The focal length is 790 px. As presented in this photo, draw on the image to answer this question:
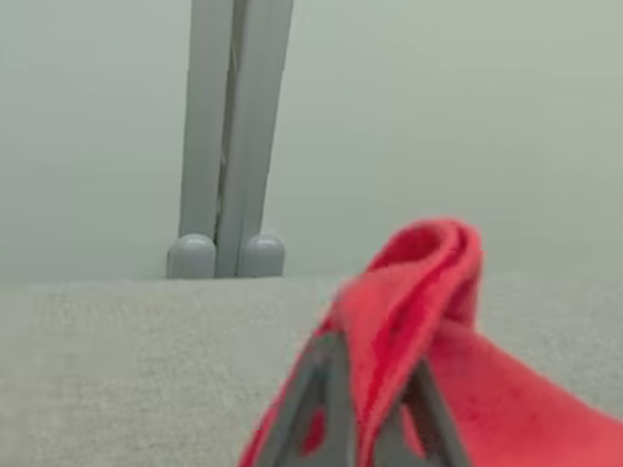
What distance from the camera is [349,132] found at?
688 mm

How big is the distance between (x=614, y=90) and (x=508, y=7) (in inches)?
5.98

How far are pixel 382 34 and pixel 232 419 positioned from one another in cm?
43.2

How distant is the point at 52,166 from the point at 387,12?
0.29 meters

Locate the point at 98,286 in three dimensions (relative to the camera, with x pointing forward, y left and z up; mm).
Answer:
(387, 102, -26)

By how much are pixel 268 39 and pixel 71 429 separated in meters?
0.41

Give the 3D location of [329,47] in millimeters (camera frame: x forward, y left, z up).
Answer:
(646, -18, 149)

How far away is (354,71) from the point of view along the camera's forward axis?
663 millimetres

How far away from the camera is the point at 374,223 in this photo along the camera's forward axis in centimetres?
73.8

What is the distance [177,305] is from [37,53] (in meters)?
0.29

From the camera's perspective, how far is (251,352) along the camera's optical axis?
34.7 centimetres

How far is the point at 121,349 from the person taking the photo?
339 mm

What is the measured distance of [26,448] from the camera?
0.28 metres

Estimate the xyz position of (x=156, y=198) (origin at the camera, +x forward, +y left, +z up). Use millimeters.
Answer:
(661, 125, 29)

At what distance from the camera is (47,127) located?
60.2 centimetres

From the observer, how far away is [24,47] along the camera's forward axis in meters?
0.57

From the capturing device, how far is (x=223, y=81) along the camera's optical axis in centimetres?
63.2

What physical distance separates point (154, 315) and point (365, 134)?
1.211ft
